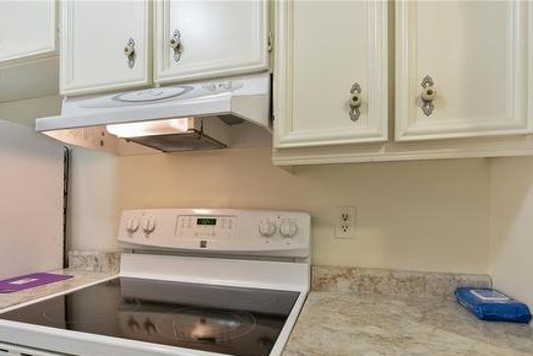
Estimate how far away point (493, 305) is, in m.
0.88
